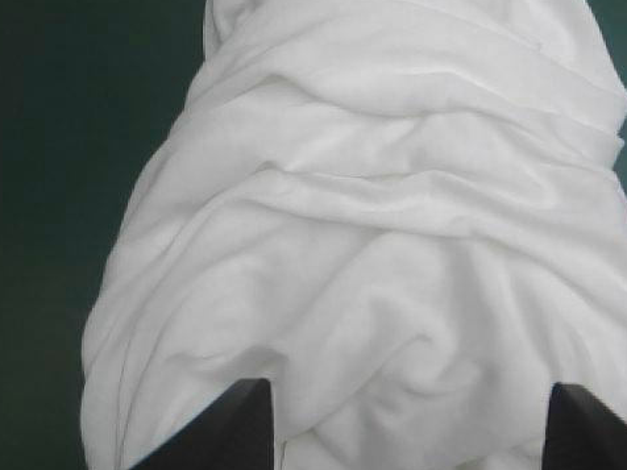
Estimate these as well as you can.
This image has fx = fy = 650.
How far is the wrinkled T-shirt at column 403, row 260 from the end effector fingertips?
approx. 8.3 centimetres

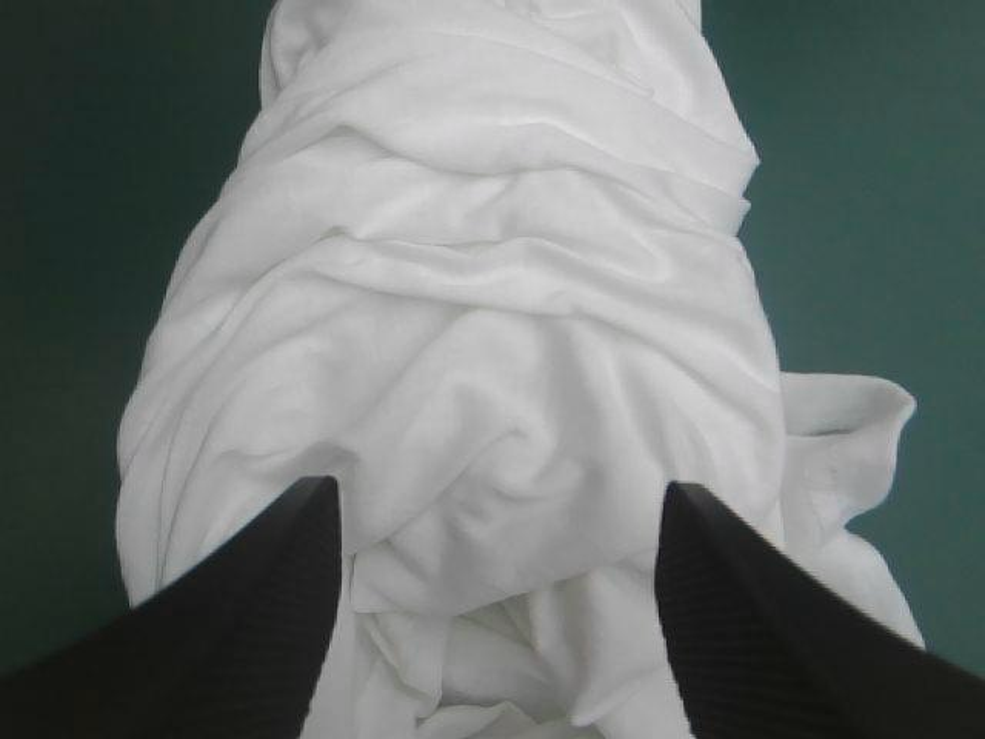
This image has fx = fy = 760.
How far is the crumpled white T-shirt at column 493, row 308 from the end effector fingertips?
approx. 8.9 centimetres

